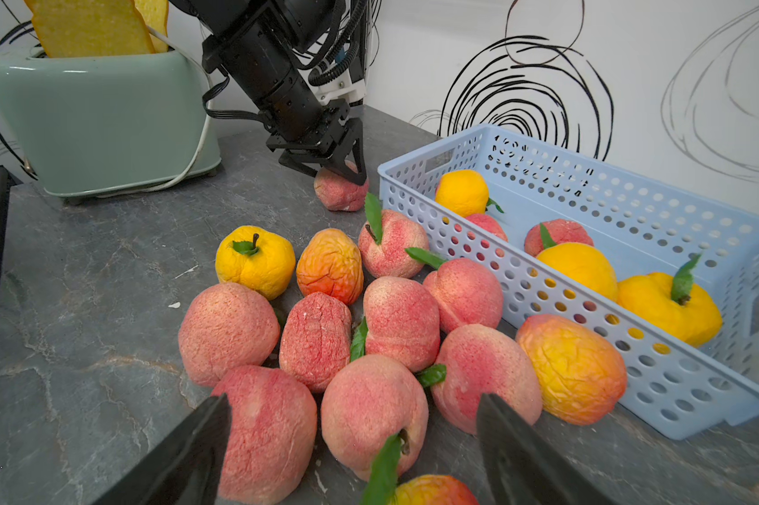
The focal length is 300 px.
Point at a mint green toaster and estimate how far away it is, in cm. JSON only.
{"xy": [103, 117], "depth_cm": 37.5}
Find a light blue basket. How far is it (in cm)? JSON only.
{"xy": [648, 222], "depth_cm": 37.2}
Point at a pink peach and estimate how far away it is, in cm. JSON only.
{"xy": [376, 405], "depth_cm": 17.3}
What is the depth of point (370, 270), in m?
0.31
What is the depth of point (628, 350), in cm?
22.4
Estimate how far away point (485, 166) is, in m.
0.50
